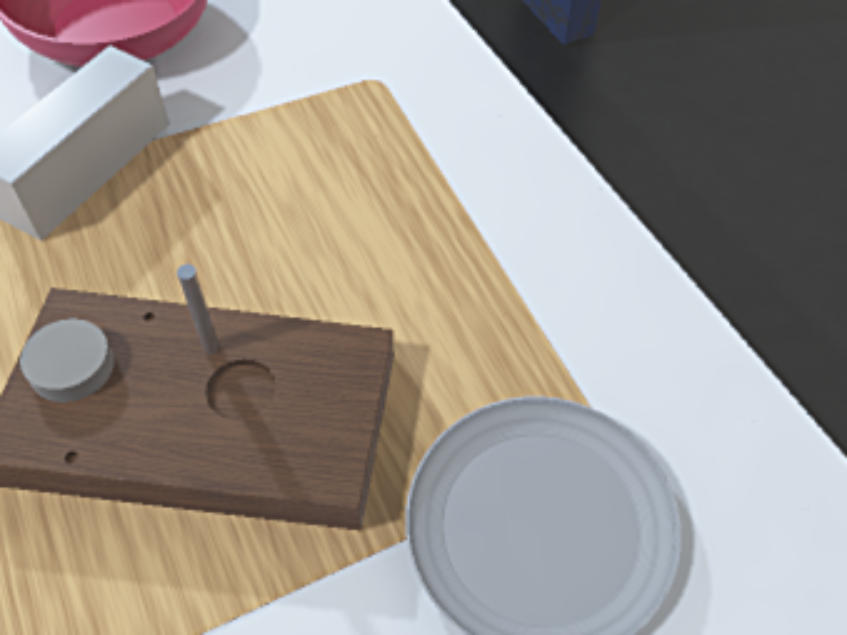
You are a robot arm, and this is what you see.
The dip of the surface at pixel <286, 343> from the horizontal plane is 0°.
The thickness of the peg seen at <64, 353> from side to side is 40 mm.
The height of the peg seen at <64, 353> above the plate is 13 mm.
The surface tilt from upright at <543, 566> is 90°.
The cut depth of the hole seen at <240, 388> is 5 mm.
